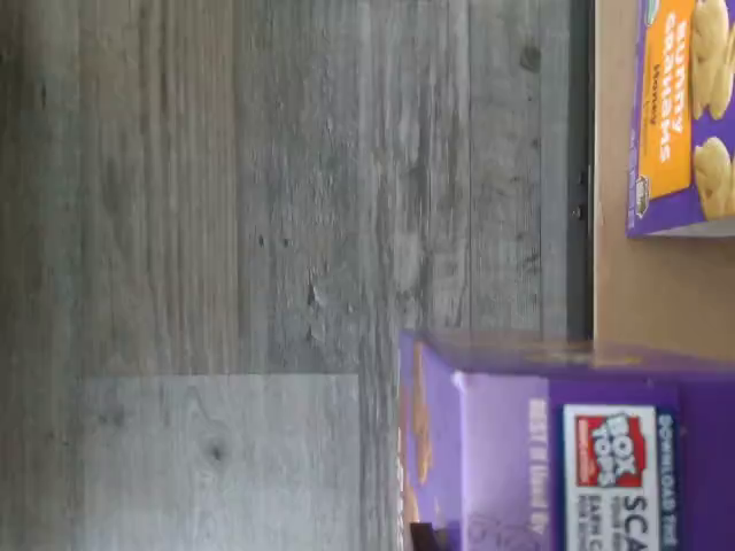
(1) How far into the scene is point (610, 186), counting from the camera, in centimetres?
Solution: 39.5 cm
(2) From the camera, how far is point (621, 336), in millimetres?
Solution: 395 mm
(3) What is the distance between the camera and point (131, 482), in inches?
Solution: 18.3 in
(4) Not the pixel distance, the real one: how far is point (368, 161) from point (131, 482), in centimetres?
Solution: 26.7 cm
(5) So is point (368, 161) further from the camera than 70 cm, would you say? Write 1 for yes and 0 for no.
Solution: 0
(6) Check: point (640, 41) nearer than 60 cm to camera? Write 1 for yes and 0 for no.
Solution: 1
